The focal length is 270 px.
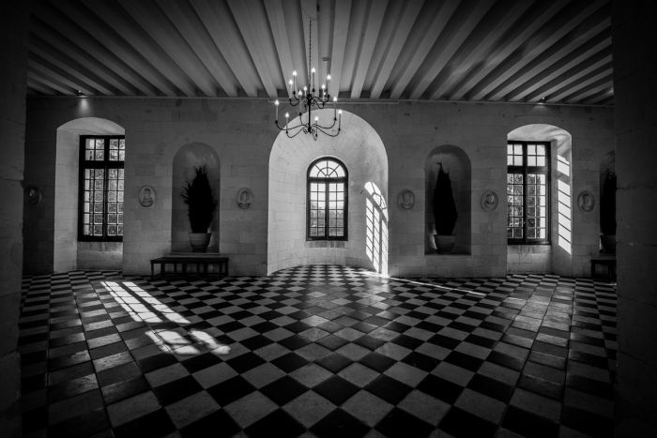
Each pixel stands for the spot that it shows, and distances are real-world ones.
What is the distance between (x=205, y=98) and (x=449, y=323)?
638 cm

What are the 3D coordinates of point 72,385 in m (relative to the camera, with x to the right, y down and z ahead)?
(-1.89, 1.23, 1.97)

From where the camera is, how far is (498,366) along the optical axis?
2.29 metres

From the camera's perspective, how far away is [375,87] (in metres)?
5.44

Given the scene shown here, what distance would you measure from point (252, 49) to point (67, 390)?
15.0 feet

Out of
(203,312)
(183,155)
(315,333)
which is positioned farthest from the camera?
(183,155)

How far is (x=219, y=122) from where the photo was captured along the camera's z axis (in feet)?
19.5

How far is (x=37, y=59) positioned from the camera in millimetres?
4543

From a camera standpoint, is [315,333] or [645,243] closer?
[645,243]

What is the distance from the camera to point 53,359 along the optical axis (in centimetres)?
231

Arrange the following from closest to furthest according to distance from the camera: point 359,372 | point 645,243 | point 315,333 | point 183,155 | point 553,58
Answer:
point 645,243, point 359,372, point 315,333, point 553,58, point 183,155

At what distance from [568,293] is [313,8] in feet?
20.0

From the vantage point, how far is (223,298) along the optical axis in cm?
416

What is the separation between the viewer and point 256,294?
446cm

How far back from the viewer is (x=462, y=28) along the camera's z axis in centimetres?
367

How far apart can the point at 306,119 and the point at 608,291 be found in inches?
268

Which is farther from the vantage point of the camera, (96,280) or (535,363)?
(96,280)

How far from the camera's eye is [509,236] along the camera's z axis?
671 cm

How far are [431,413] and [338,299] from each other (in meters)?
2.49

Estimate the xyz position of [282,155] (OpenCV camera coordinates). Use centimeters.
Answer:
(-114, -156, 654)

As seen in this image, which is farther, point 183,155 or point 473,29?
point 183,155

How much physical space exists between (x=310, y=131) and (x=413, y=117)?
2994mm

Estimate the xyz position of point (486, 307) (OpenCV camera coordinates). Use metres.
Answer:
(2.29, 1.28, 3.87)
